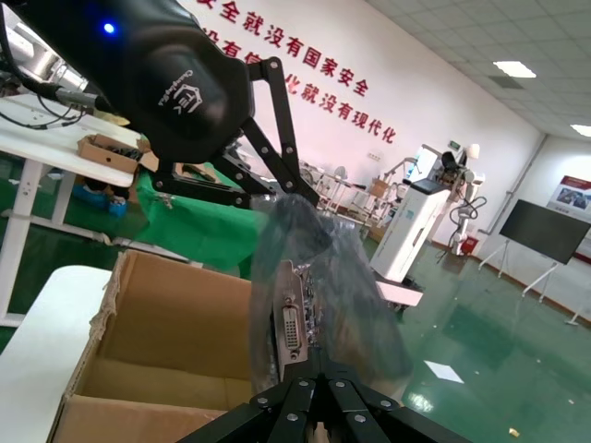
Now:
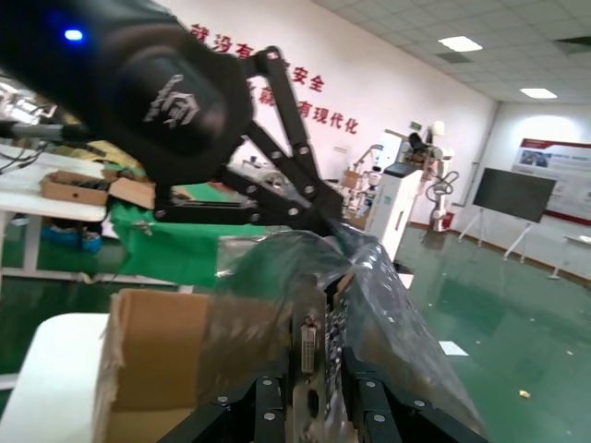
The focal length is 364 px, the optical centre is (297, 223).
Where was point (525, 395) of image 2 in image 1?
[514, 434]
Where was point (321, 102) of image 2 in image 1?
[362, 107]
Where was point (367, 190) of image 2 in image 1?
[394, 202]
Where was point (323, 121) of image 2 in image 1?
[361, 126]
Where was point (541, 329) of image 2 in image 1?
[546, 373]
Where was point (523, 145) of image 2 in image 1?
[563, 182]
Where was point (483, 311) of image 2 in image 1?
[488, 343]
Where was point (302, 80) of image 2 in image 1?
[347, 82]
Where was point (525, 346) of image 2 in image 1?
[526, 386]
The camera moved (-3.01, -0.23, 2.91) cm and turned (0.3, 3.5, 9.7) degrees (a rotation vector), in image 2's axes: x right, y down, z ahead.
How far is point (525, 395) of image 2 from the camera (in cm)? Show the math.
In image 1: (514, 434)
Lens distortion: small
With the camera's turn undone = (514, 434) rotated by (-0.3, -3.5, -9.7) degrees = (517, 392)
Parallax in x = 517 - 525 = -8 px, too small to triangulate
Estimated depth ≈ 224.8 cm
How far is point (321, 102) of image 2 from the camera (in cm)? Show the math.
In image 1: (362, 107)
Lens distortion: small
With the camera's turn undone = (362, 107) rotated by (-0.3, -3.5, -9.7) degrees = (319, 103)
Parallax in x = 319 - 321 = -2 px, too small to triangulate
Estimated depth ≈ 640.3 cm
